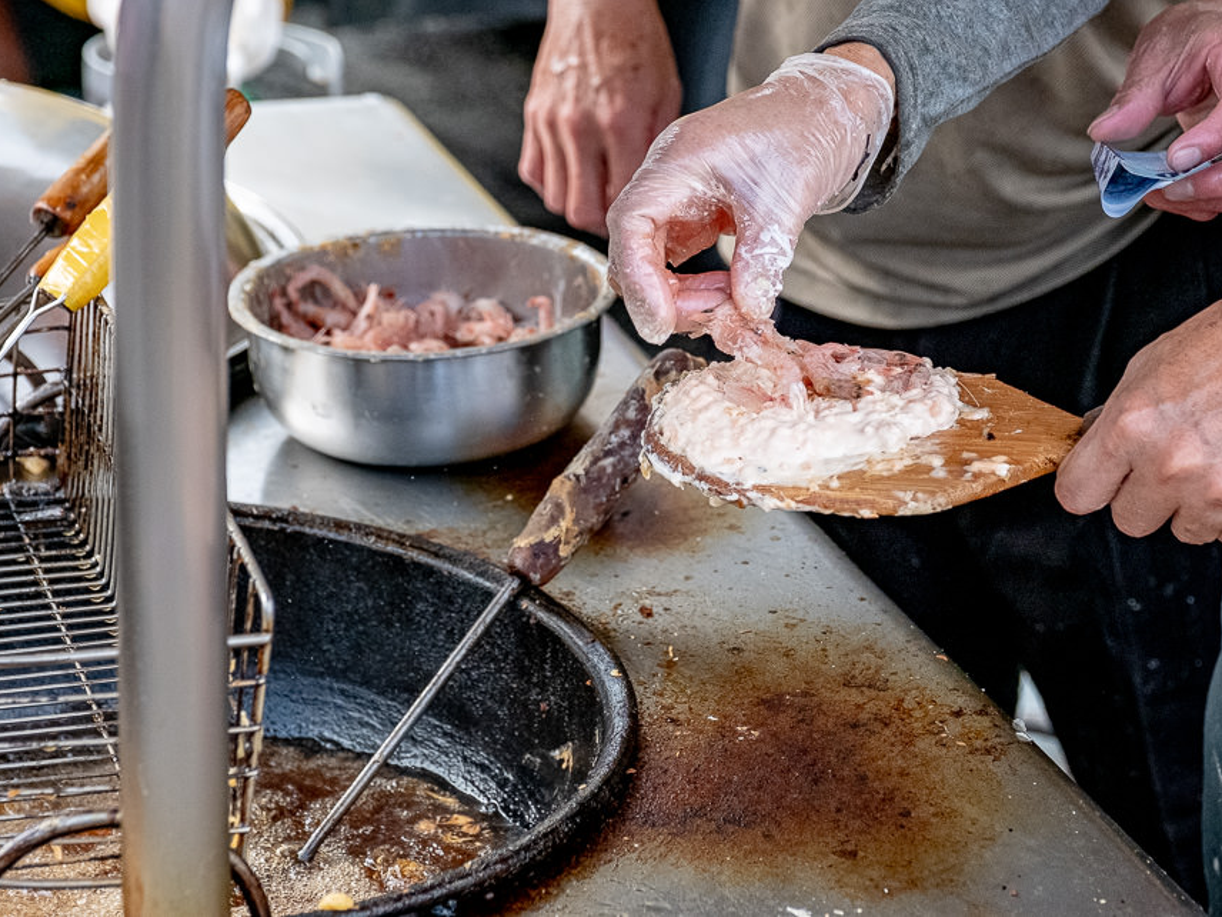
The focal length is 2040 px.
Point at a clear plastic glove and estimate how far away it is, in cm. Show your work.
Location: (744, 189)
Edges: (627, 300), (872, 72)
Apparent span = √((872 − 627)² + (300 − 72)²) = 335 px
Actual span ≈ 15.1 cm
Distance from the camera = focal length × actual span ÷ apparent span = 2040 × 15.1 ÷ 335 = 92.0 cm
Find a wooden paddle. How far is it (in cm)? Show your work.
Location: (917, 464)
Edges: (647, 464), (1079, 434)
Apparent span = √((1079 − 647)² + (464 − 434)²) = 433 px
Actual span ≈ 19.9 cm
Distance from the camera = focal length × actual span ÷ apparent span = 2040 × 19.9 ÷ 433 = 93.8 cm
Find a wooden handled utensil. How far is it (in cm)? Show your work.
Location: (543, 546)
Edges: (303, 859), (684, 353)
Apparent span = √((684 − 303)² + (859 − 353)²) = 633 px
Actual span ≈ 30.4 cm
Distance from the camera = focal length × actual span ÷ apparent span = 2040 × 30.4 ÷ 633 = 98.0 cm
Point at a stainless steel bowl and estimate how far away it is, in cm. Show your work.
Location: (434, 380)
Edges: (251, 372), (600, 326)
Apparent span = √((600 − 251)² + (372 − 326)²) = 352 px
Actual span ≈ 18.8 cm
Distance from the camera = focal length × actual span ÷ apparent span = 2040 × 18.8 ÷ 352 = 109.0 cm
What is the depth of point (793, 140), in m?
0.92
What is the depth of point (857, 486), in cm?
91.9
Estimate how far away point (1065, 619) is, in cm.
127.5
